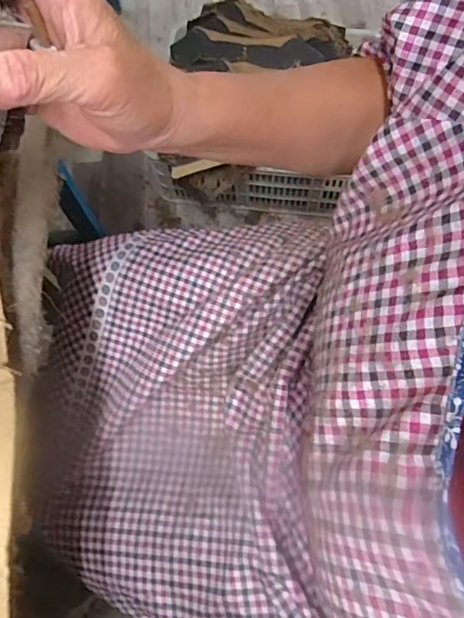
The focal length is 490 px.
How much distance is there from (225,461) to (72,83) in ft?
1.344

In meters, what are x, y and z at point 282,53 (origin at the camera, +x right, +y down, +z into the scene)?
(0.111, -0.558, 0.978)

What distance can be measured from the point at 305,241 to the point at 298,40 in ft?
2.288

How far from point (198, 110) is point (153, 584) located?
43.4 cm

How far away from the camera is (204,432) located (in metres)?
0.543

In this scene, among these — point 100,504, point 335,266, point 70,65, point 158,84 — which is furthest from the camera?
point 100,504

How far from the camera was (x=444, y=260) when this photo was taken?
226 millimetres

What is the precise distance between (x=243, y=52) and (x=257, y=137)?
2.713 feet

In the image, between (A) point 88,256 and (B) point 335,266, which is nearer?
(B) point 335,266

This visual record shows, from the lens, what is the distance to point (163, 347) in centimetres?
50.3

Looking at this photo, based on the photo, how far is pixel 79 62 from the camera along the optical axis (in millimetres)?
193

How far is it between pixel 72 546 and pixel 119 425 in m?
0.117

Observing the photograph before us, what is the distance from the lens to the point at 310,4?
1341 mm

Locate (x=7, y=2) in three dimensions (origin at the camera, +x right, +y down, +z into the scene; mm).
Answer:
(-100, -136, 196)

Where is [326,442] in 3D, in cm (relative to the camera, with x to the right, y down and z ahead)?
(5.2, 7.0, 28.0)

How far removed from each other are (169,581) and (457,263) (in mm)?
410

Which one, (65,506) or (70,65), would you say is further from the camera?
(65,506)

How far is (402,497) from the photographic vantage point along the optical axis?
0.222 m

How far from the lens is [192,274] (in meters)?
0.510

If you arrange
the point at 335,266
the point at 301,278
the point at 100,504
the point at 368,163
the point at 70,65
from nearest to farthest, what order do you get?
the point at 70,65, the point at 368,163, the point at 335,266, the point at 301,278, the point at 100,504

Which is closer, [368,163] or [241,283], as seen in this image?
[368,163]

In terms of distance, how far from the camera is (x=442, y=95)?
0.763ft

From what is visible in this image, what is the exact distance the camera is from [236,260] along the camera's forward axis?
510 mm
